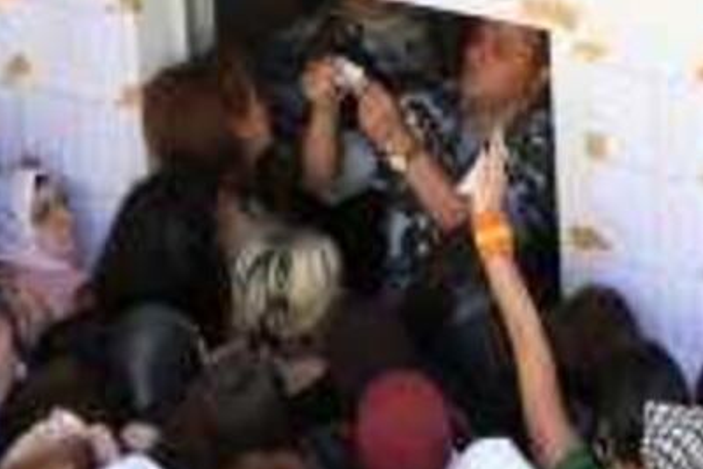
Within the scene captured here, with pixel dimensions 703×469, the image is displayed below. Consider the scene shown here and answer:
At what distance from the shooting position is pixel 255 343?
33.4 feet

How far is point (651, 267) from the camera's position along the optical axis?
33.4 feet

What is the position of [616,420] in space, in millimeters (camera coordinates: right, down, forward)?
(560, 395, 9438)

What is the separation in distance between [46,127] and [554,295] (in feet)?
4.91

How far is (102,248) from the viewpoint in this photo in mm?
10848

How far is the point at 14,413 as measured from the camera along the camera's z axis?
32.7ft

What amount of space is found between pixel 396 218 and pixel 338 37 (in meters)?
0.49

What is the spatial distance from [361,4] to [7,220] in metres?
1.01

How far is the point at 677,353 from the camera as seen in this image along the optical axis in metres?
10.2

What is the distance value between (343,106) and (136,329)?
90 centimetres

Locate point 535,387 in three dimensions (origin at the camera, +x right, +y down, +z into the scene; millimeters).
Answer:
(401, 334, 9739)

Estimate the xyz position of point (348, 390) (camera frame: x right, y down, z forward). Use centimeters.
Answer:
(-1, 35, 993)

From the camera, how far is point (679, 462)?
908 cm

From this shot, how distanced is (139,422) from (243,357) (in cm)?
28

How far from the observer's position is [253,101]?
10.7m

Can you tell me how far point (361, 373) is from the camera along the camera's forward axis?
32.5 ft

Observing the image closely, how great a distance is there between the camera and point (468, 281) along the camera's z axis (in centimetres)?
1025

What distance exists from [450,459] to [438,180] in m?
1.03
